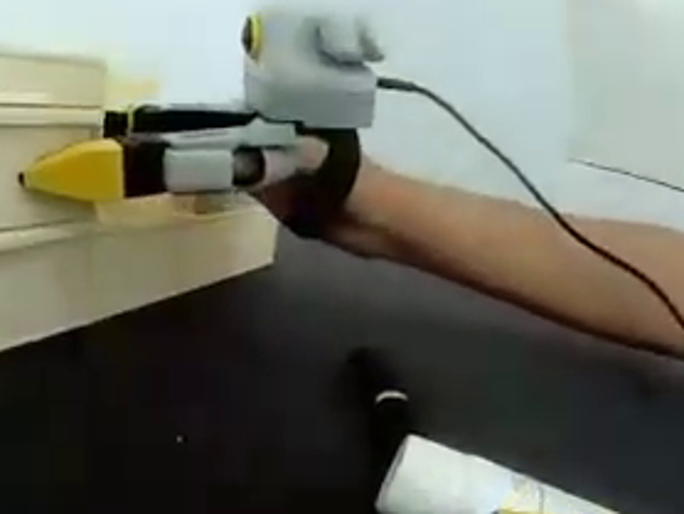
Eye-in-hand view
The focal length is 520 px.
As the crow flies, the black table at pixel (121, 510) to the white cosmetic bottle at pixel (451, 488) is ten centimetres.
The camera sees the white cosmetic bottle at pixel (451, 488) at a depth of fifteen centimetres.
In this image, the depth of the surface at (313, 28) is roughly twenty-five centimetres.
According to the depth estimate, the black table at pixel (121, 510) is thirteen centimetres from the camera.
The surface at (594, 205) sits seventy-three centimetres from the camera.
